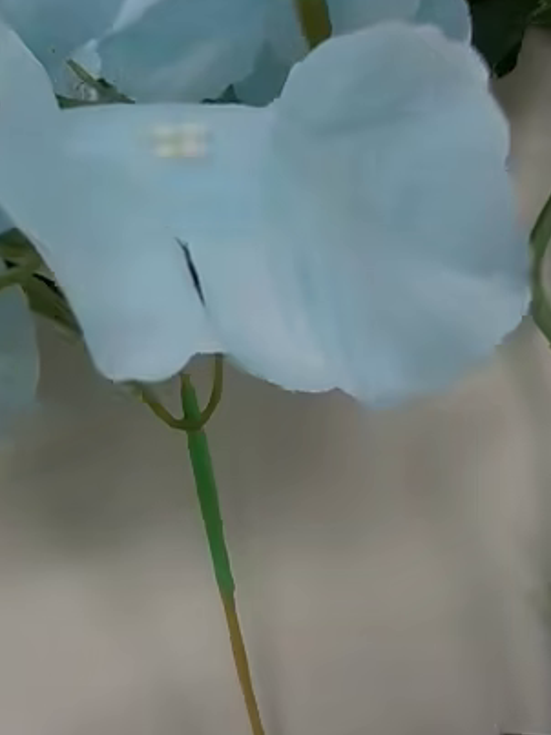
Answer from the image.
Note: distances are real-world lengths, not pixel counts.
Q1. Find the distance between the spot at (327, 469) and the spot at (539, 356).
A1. Roughly 6.6 cm.

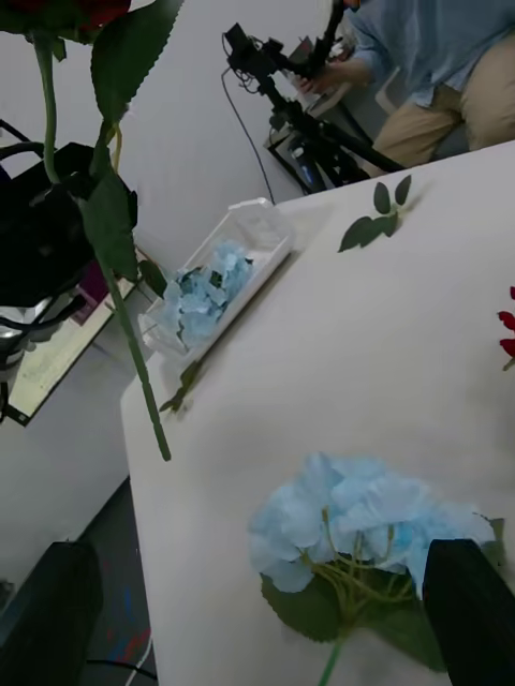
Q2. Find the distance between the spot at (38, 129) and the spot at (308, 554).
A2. Roughly 247.1 cm.

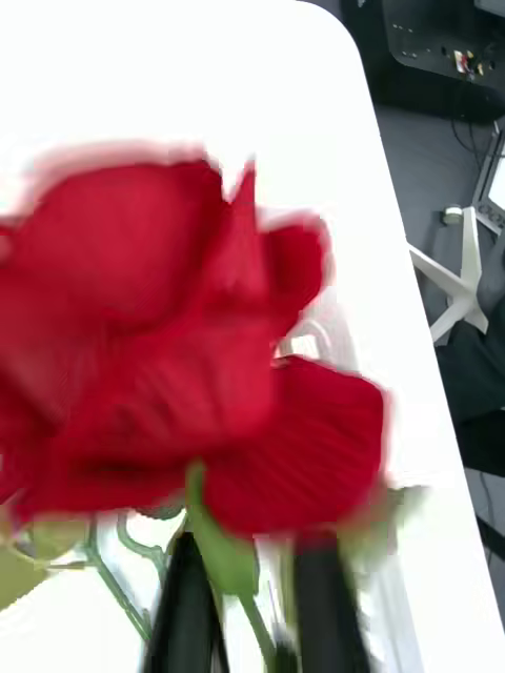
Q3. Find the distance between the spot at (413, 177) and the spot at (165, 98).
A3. Roughly 122.9 cm.

